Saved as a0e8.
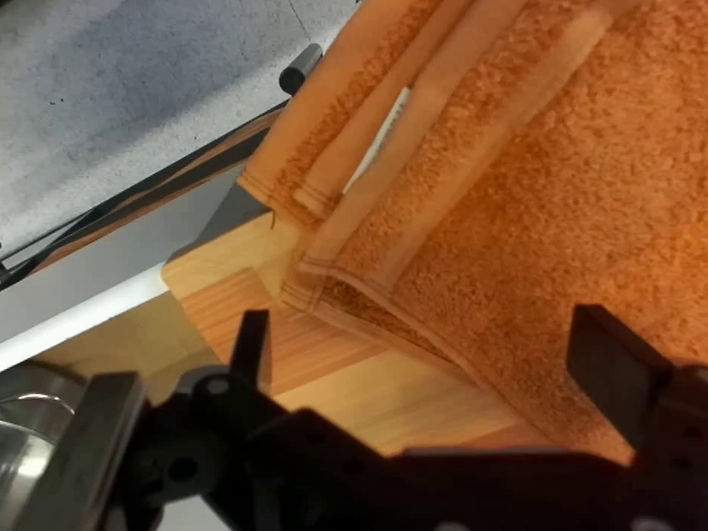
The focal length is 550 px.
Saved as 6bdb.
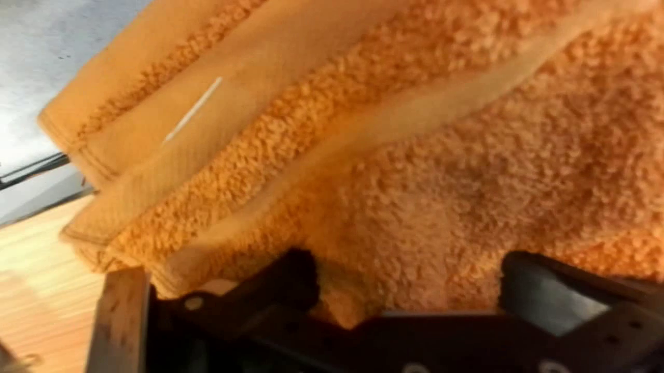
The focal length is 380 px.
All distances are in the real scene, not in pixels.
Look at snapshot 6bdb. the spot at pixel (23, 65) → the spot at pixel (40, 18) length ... 3.8 in
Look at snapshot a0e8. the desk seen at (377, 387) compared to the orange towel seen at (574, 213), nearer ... The orange towel
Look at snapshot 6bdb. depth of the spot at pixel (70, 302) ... 6.5 in
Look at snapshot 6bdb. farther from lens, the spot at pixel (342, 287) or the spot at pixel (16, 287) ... The spot at pixel (16, 287)
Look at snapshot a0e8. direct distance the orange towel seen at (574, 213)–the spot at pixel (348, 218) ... 3.0 in
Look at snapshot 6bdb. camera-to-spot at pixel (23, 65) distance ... 27.3 in
